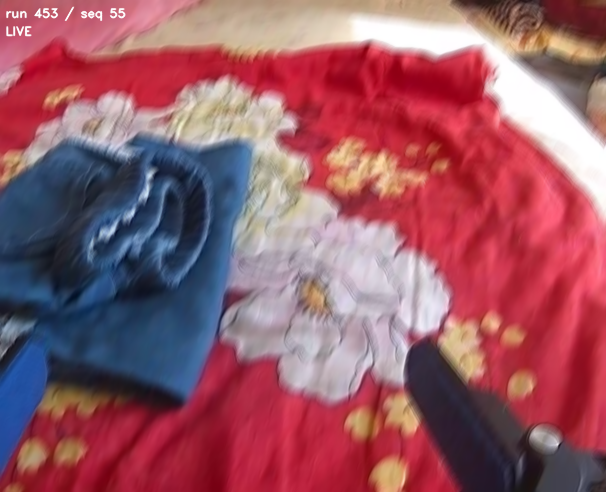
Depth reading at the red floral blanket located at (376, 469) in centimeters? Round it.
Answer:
about 19 cm
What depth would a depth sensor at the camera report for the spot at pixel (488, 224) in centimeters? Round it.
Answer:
about 31 cm
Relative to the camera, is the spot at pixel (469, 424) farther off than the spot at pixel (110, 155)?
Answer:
no
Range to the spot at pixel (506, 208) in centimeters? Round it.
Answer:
about 33 cm
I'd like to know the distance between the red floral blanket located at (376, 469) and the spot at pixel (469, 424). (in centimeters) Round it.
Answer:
about 12 cm
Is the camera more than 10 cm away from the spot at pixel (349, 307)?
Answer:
yes
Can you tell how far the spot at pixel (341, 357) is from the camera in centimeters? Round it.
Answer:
about 23 cm
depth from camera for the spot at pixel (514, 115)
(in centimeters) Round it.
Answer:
about 53 cm
